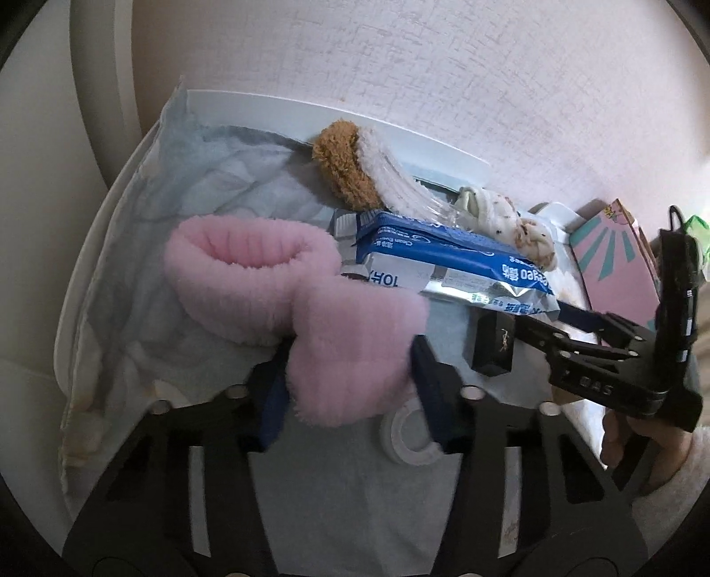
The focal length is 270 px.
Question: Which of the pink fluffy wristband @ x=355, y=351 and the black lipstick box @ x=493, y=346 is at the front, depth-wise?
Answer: pink fluffy wristband

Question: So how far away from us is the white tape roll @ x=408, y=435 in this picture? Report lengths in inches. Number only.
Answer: 5.8

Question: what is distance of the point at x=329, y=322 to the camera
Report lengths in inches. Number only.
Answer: 3.8

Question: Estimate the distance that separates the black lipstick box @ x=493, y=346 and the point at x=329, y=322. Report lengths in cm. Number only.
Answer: 13.0

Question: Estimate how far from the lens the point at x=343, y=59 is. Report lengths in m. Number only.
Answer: 0.142

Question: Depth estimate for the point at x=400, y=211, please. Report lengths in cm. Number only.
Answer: 19.5

